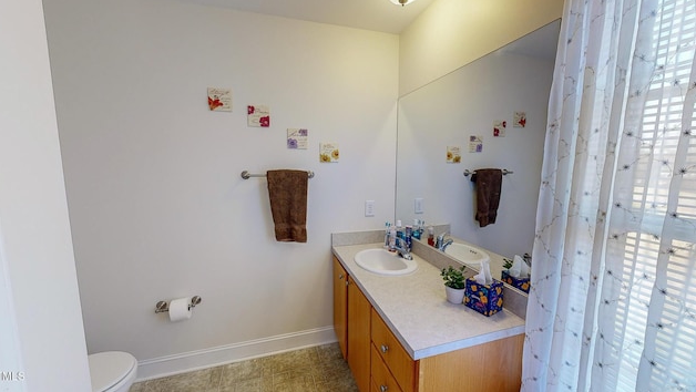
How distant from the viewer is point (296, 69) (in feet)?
6.19

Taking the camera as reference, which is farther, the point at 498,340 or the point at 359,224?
the point at 359,224

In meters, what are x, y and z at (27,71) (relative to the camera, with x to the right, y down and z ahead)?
(-0.76, -0.30, 0.63)

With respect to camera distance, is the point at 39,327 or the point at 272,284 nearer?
the point at 39,327

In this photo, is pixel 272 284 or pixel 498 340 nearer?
pixel 498 340

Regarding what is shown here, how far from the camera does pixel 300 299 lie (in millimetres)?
2085

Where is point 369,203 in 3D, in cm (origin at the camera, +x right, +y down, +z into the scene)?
(18, 6, 216)

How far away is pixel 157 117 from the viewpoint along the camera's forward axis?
168 centimetres

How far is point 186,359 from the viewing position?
6.20 ft

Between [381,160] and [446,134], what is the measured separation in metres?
0.57

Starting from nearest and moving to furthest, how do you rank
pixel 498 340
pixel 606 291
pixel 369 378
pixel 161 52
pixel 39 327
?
pixel 39 327 → pixel 606 291 → pixel 498 340 → pixel 369 378 → pixel 161 52

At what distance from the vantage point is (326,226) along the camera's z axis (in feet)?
6.81

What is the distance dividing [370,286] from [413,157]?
106cm

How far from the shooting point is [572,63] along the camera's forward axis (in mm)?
861

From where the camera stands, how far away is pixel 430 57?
1721 millimetres

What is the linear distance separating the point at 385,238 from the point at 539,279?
1248 mm

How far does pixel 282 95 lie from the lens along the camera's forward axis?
6.15 ft

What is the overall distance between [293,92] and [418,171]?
1.09 metres

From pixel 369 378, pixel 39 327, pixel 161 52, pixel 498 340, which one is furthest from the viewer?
pixel 161 52

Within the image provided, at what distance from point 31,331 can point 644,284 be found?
59.3 inches

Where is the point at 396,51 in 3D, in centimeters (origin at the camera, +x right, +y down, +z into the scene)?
(38, -114, 209)

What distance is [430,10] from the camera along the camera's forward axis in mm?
1688

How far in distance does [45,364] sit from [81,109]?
1.56 metres
